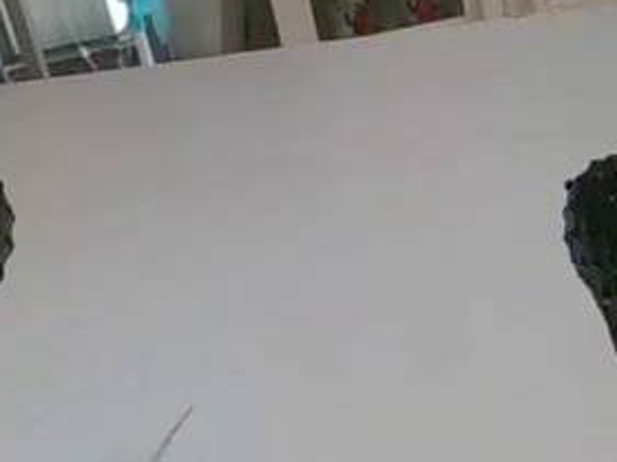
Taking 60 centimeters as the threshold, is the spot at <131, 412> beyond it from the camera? nope
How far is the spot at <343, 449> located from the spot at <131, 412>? 8.4 centimeters
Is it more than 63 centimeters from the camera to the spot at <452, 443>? nope
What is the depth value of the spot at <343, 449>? 27.8 centimeters
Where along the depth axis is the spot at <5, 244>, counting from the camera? 10.1 centimeters
